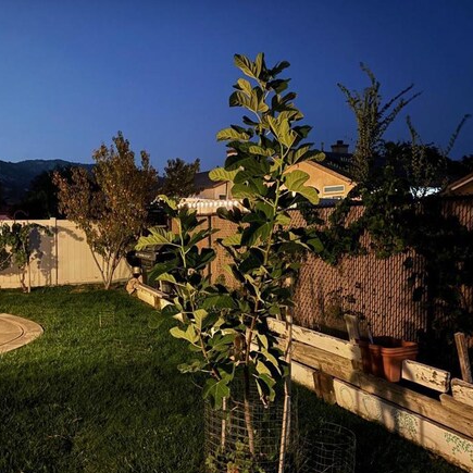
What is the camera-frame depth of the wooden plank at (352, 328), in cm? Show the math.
Edges: (348, 313), (355, 342)
Actual span parallel to the image plane ~ 29.7 cm
Span in the image = sqrt((355 - 348)**2 + (342 - 313)**2) = 30 px
Focal length ~ 530 px
Depth = focal length * actual span / span in the image = 530 * 29.7 / 30 = 524.7 cm
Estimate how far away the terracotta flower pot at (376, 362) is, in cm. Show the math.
Edges: (374, 343), (377, 376)
Actual span parallel to the image plane ~ 29.7 cm
Span in the image = sqrt((377 - 374)**2 + (376 - 343)**2) = 33 px
Depth = focal length * actual span / span in the image = 530 * 29.7 / 33 = 477.0 cm
